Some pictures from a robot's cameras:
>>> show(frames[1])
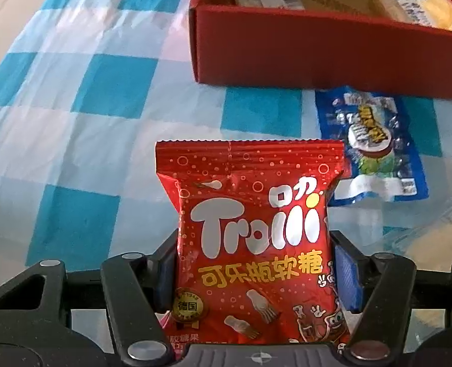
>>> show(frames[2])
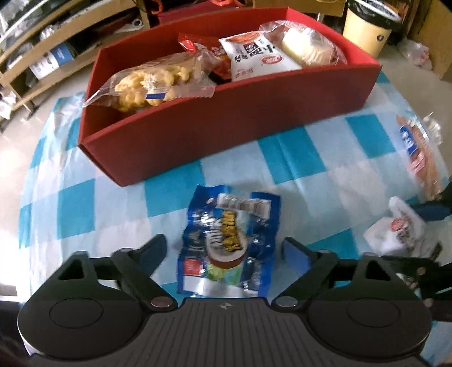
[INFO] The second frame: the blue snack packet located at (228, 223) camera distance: 143 mm
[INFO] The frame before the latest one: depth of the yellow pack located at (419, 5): 284 mm
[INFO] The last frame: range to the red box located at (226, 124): 159 mm
